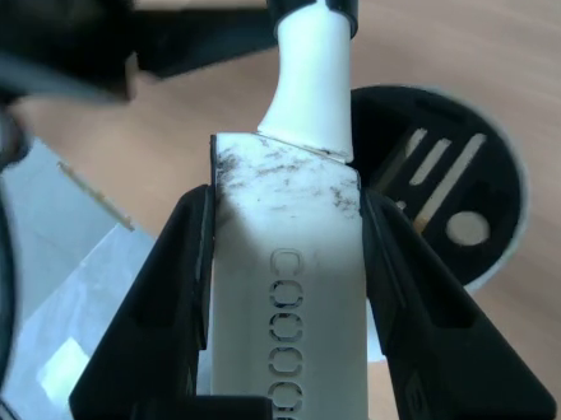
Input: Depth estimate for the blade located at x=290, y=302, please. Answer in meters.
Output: 0.119 meters
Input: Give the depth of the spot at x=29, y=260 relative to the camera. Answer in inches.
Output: 52.4 inches
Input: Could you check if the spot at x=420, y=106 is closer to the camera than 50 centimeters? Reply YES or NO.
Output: YES
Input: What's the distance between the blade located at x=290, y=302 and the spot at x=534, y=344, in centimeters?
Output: 35.4 centimeters
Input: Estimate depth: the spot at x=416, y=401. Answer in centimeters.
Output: 8.3 centimeters
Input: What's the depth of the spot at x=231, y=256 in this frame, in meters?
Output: 0.120 meters
